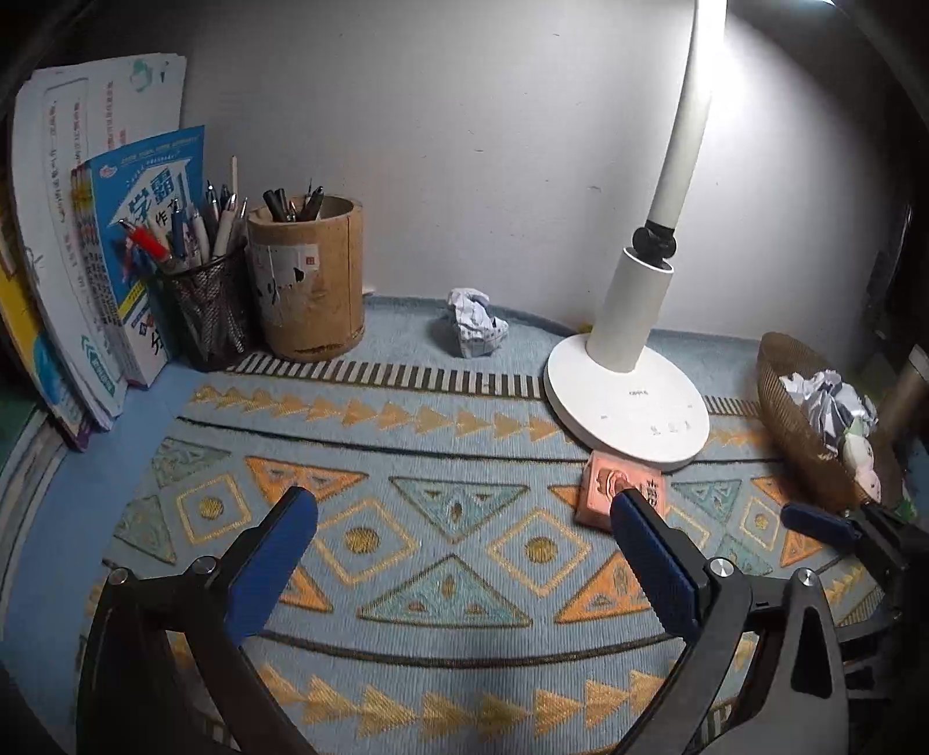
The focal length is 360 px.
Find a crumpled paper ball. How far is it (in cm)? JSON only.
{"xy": [474, 323], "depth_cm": 29.1}
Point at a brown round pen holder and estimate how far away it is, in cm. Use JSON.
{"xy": [307, 279], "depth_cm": 23.3}
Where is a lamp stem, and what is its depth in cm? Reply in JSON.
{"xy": [686, 134], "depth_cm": 16.3}
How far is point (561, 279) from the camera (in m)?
0.327
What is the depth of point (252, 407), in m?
0.239
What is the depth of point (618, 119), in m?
0.219
